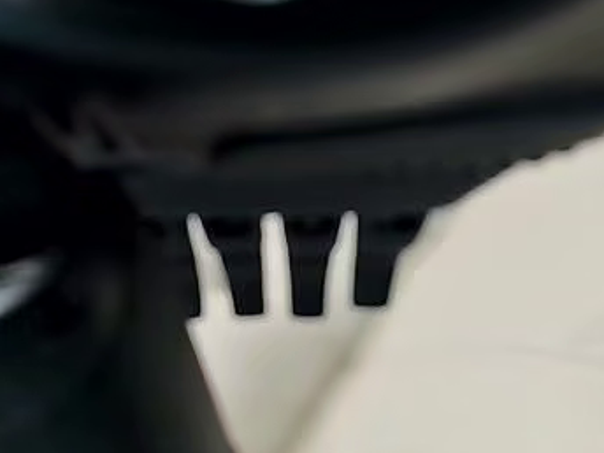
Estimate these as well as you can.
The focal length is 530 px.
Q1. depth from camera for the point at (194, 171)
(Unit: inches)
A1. 2.7 inches

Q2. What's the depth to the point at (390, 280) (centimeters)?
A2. 11.7 centimeters

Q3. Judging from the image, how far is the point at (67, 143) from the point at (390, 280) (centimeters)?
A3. 7.5 centimeters

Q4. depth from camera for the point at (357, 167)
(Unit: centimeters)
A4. 7.0 centimeters

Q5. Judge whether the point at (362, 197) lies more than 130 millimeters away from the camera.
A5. no

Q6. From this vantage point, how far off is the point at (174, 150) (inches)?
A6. 2.6 inches

